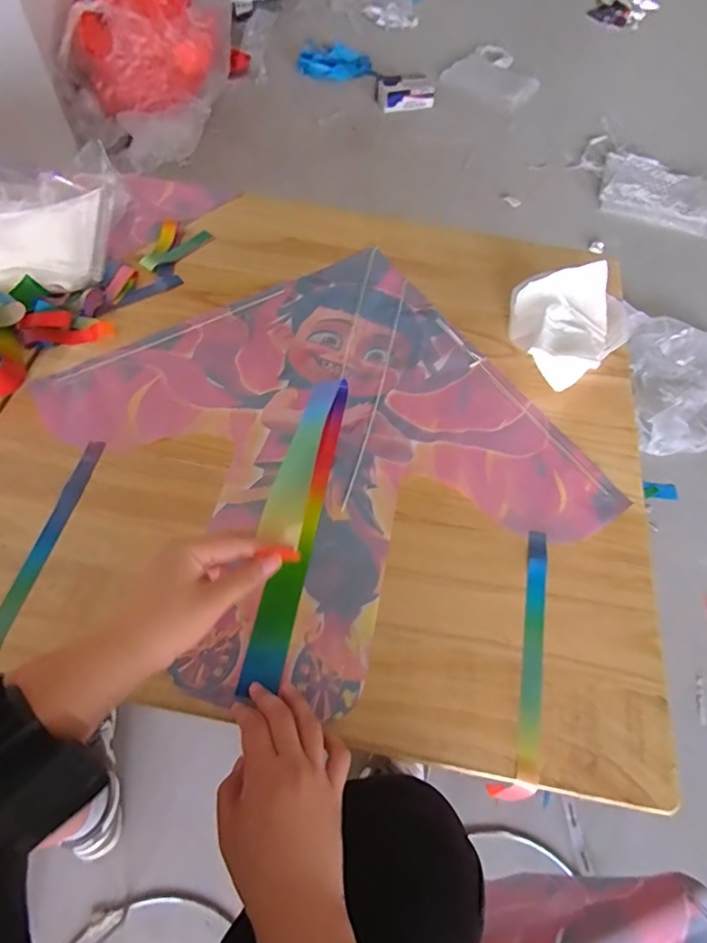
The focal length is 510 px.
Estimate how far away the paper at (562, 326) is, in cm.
70.0
